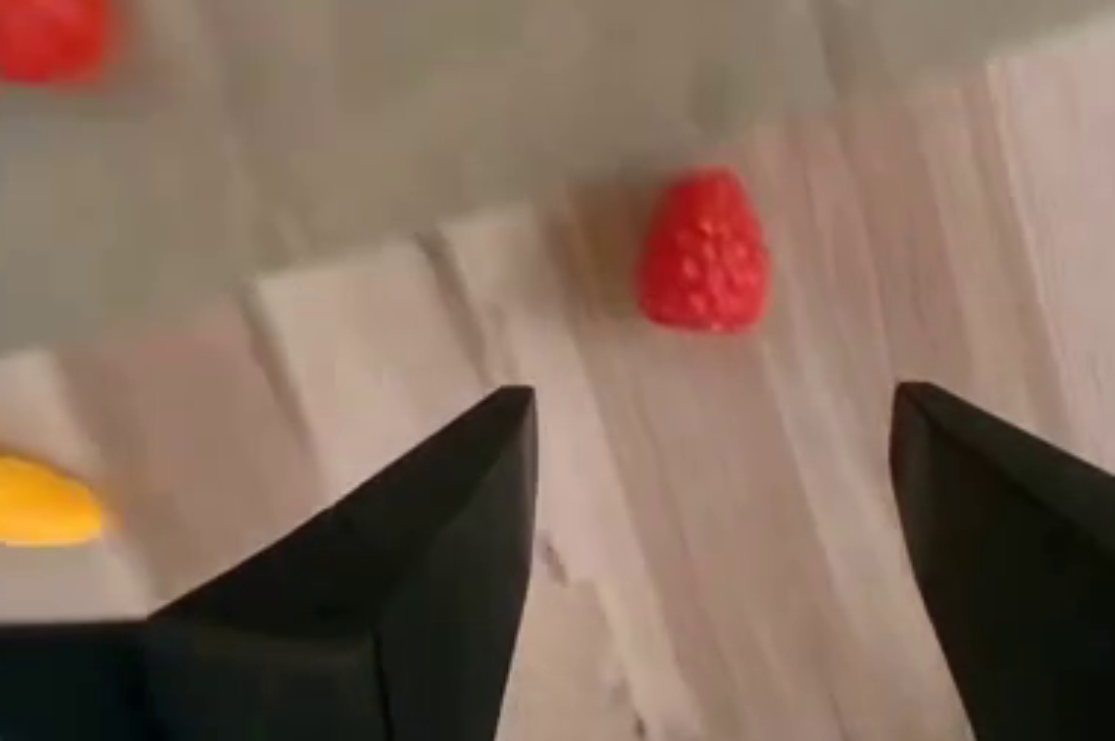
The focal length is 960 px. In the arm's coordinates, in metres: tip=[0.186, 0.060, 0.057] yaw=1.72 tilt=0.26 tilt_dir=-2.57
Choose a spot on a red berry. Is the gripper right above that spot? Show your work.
Red berry: at (707, 254)
Going straight down, the gripper lands at: (728, 331)
Offset right in the picture ≈ -0.003 m
Offset up in the picture ≈ 0.014 m
Picture right, in the arm's axes = (cos(yaw), sin(yaw)) = (cos(1.72), sin(1.72)) = (-0.149, 0.989)
Picture up, in the arm's axes = (-sin(yaw), cos(yaw)) = (-0.989, -0.149)
Move = offset right × picture right + offset up × picture up = -0.003 × (-0.149, 0.989) + 0.014 × (-0.989, -0.149) = (-0.013, -0.005) m
New position = tip + move = (0.186, 0.060) + (-0.013, -0.005) = (0.173, 0.055) m
Distance to move = √((-0.013)² + (-0.005)²) = 0.014 m
Lined up (within 0.02 m)? 0.014 < 0.02, so yes
